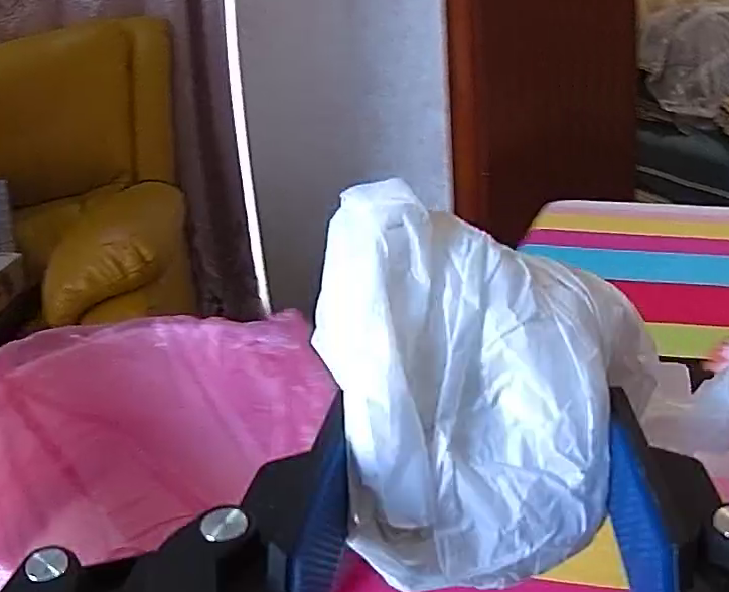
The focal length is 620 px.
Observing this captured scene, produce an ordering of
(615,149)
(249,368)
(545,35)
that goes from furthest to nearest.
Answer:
(615,149), (545,35), (249,368)

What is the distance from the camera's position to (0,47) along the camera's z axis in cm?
126.6

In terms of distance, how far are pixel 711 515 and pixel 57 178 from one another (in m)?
1.469

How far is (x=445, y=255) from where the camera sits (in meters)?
0.108

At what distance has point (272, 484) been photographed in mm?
91

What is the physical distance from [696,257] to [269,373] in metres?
0.352

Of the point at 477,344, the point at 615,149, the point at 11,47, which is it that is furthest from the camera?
the point at 11,47

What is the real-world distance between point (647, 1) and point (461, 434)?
88.75 inches

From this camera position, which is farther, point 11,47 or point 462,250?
point 11,47

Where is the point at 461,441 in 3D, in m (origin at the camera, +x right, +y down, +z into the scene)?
(0.015, 0.024, 0.099)

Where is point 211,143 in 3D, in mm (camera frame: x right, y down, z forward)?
(-429, -407, 1641)

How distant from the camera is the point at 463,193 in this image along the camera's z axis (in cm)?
79.5

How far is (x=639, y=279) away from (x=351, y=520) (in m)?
0.403

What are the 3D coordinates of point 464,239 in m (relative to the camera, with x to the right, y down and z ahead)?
(0.018, -0.010, 0.110)

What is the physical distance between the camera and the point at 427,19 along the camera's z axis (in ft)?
2.671

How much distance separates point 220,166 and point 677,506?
1.693m

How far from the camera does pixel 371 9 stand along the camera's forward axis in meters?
1.098

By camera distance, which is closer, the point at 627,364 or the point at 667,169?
the point at 627,364

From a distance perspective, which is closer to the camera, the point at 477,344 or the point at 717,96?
the point at 477,344

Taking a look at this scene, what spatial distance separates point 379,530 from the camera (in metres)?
0.101

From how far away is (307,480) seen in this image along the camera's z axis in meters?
0.091

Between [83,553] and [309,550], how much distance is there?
0.380m

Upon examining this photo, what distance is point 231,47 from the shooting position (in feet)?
4.774
